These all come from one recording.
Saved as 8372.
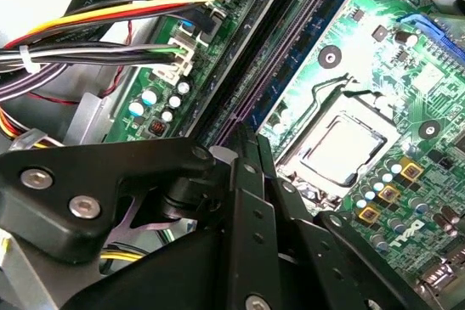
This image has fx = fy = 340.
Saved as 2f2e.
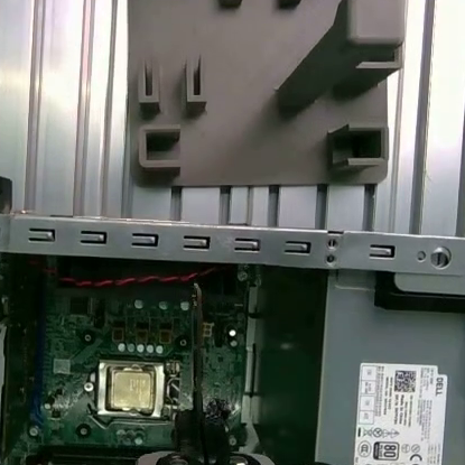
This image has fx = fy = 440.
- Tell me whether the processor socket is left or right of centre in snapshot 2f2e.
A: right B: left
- B
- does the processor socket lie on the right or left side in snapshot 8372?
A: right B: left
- A
